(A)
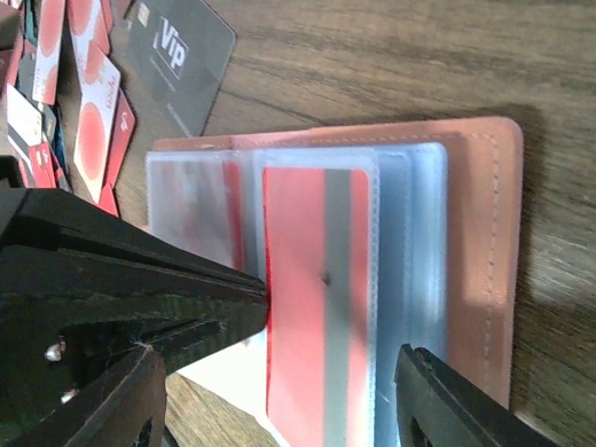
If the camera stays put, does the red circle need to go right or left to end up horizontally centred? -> Right.
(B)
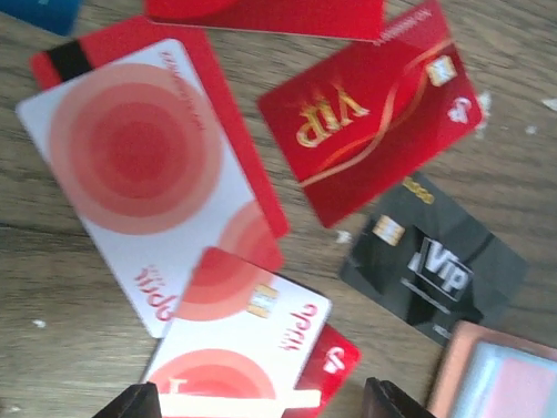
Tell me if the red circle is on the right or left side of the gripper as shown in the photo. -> Left.
